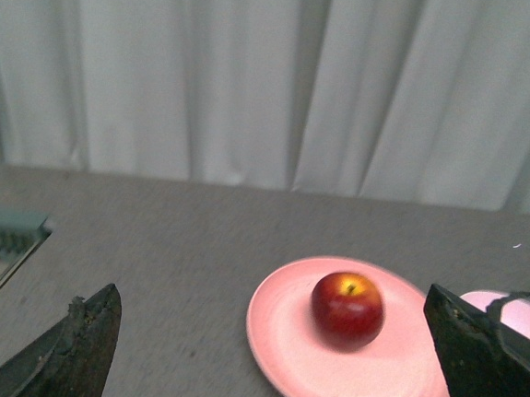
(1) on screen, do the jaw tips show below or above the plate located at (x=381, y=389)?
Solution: above
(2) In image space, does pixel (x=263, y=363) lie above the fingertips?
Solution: no
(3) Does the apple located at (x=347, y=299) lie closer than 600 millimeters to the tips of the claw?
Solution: yes
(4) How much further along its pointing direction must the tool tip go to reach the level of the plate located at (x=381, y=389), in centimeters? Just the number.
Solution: 15.6
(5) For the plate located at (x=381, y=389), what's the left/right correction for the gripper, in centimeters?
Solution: 13.9 right
